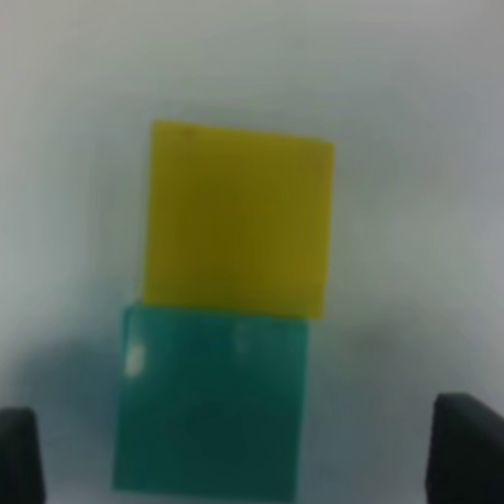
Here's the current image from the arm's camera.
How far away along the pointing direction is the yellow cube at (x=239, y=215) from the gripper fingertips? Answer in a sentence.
Moving straight along its axis, the tool tip reaches the level of the yellow cube at (x=239, y=215) after 3.4 centimeters.
